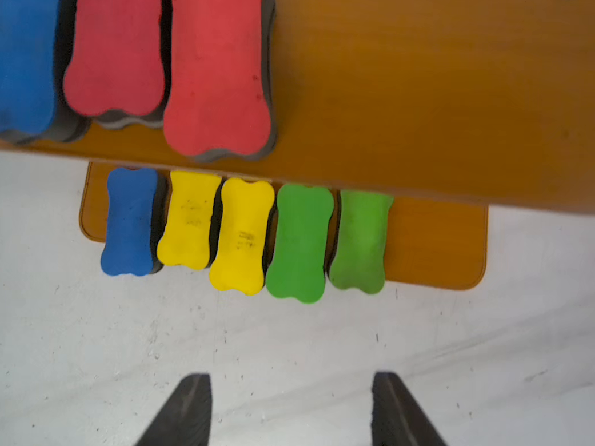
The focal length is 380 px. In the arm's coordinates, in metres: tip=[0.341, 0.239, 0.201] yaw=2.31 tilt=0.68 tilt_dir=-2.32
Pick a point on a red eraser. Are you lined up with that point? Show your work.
Red eraser: pixel (219, 116)
Where the gripper would land if lowered straight down: (308, 309)
Gap right in the picture ≈ -0.028 m
Gap up in the picture ≈ 0.077 m
Picture right, in the arm's axes = (cos(yaw), sin(yaw)) = (cos(2.31), sin(2.31)) = (-0.674, 0.739)
Picture up, in the arm's axes = (-sin(yaw), cos(yaw)) = (-0.739, -0.674)
Move = gap right × picture right + gap up × picture up = -0.028 × (-0.674, 0.739) + 0.077 × (-0.739, -0.674) = (-0.038, -0.073) m
Goal = tip + move = (0.341, 0.239) + (-0.038, -0.073) = (0.303, 0.166) m
Distance to move = √((-0.038)² + (-0.073)²) = 0.082 m
Lined up (within 0.02 m)? 0.082 ≥ 0.02, so no
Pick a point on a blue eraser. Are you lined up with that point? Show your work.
Blue eraser: pixel (13, 100)
Where the gripper would land if lowered straight down: (308, 309)
Gap right in the picture ≈ -0.104 m
Gap up in the picture ≈ 0.083 m
Picture right, in the arm's axes = (cos(yaw), sin(yaw)) = (cos(2.31), sin(2.31)) = (-0.674, 0.739)
Picture up, in the arm's axes = (-sin(yaw), cos(yaw)) = (-0.739, -0.674)
Move = gap right × picture right + gap up × picture up = -0.104 × (-0.674, 0.739) + 0.083 × (-0.739, -0.674) = (0.009, -0.133) m
Goal = tip + move = (0.341, 0.239) + (0.009, -0.133) = (0.350, 0.106) m
Distance to move = √(0.009² + (-0.133)²) = 0.133 m
Lined up (within 0.02 m)? 0.133 ≥ 0.02, so no
